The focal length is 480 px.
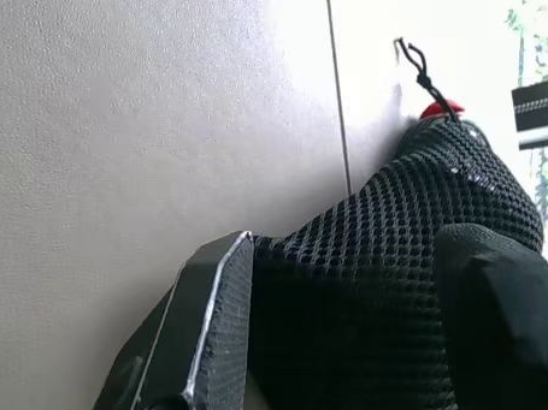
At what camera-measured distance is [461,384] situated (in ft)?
0.234

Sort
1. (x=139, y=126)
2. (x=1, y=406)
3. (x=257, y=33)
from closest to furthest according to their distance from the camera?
(x=1, y=406) < (x=139, y=126) < (x=257, y=33)

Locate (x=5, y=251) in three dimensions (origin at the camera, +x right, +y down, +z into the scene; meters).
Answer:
(-0.042, 0.007, 0.077)

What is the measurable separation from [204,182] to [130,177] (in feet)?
0.065

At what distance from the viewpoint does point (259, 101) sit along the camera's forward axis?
0.135 m

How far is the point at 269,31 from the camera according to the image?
0.472ft

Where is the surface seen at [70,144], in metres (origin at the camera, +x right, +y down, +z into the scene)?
(-0.036, -0.011, 0.088)

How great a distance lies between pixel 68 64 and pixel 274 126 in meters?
0.061

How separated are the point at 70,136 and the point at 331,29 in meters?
0.117

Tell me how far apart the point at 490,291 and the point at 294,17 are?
0.121 m

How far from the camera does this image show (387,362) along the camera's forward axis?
0.090 m

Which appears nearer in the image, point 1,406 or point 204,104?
point 1,406

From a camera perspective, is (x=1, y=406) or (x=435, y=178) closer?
(x=1, y=406)

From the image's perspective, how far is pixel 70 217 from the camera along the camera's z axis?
3.38 inches

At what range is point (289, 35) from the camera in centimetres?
15.4

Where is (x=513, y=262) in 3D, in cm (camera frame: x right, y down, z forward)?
(3.3, 0.8, 6.5)

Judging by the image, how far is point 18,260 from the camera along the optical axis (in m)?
0.078

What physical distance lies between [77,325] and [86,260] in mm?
11

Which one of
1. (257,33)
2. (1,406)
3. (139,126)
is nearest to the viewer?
(1,406)

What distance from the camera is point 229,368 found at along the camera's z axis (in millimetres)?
68

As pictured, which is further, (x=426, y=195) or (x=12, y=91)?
(x=426, y=195)

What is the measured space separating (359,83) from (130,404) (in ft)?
0.518

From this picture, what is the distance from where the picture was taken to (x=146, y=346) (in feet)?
0.196
